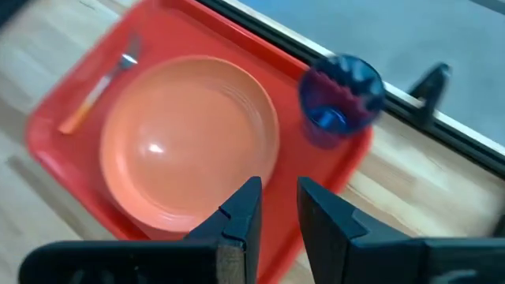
The gap between the jaw tips and the dark blue cup is about 23.7cm.
Measured along the approach axis, the fingertips are short of the tray at pixel <181, 28> by 39.2cm.
To line up on the tray at pixel <181, 28>, the camera view shows the gripper should go up.
Measured along the approach axis, the fingertips are short of the orange-handled fork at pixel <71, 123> by 30.1cm.
